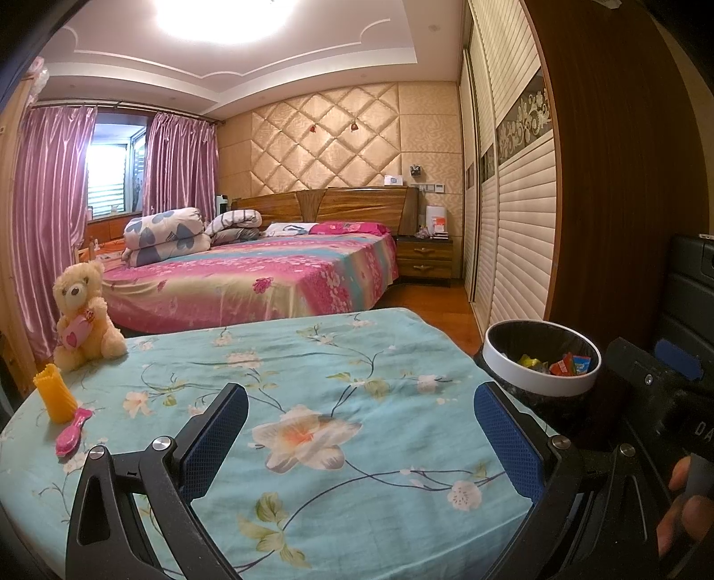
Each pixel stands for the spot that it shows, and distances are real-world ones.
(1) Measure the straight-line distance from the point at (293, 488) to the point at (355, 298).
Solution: Approx. 102cm.
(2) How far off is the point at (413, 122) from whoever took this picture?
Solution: Approx. 235cm.
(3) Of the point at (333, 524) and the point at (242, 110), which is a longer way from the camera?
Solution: The point at (242, 110).
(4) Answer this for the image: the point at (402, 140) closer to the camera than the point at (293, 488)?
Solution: Nope.
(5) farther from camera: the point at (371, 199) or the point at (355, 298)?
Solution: The point at (371, 199).
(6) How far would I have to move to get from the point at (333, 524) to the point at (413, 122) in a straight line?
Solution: Approx. 303cm.
